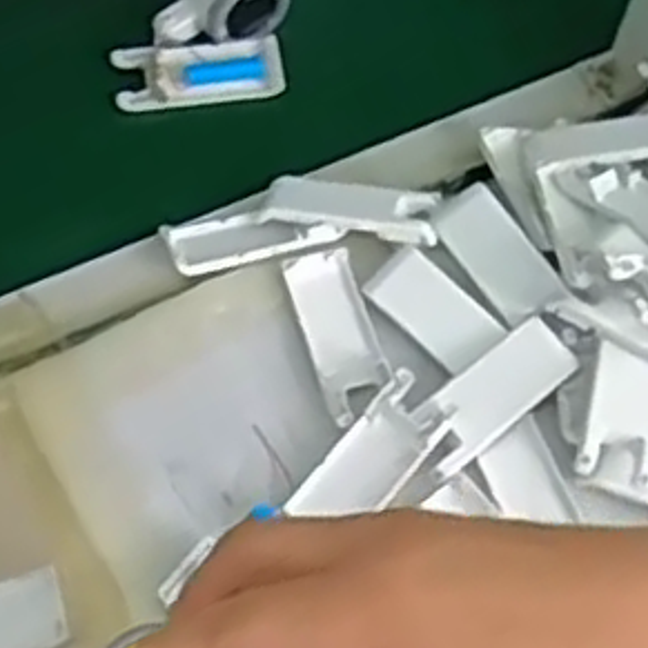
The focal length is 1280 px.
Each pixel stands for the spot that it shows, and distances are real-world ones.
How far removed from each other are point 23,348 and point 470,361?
0.803 feet

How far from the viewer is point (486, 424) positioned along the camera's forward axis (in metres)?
0.690

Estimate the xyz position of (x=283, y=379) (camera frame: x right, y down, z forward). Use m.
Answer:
(-0.022, 0.030, 0.699)

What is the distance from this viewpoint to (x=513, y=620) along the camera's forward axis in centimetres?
30.3

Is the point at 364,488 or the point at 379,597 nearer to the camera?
the point at 379,597

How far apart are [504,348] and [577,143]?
0.480 ft

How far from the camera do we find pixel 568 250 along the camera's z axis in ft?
2.281

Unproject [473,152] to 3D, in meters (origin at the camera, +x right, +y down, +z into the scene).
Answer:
(0.092, -0.105, 0.788)

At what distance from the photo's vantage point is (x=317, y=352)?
0.707m

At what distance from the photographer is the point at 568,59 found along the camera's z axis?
86.9cm

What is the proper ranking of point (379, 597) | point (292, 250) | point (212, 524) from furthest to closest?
point (292, 250)
point (212, 524)
point (379, 597)

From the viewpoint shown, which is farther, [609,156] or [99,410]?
[609,156]

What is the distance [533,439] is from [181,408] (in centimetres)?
18.7

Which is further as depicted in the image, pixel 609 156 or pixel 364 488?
pixel 609 156

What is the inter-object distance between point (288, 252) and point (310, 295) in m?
0.028

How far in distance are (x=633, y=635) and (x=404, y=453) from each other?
0.367 m

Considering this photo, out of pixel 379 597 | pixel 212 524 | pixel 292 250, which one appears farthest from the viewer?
pixel 292 250

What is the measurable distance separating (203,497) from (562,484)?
186 mm

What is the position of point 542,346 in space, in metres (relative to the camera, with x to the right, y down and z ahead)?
(0.117, 0.011, 0.699)

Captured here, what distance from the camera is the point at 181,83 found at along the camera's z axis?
0.780 meters

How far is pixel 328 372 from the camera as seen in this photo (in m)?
0.702

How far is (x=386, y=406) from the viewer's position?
26.94 inches

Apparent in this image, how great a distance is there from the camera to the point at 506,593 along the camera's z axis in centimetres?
30.6
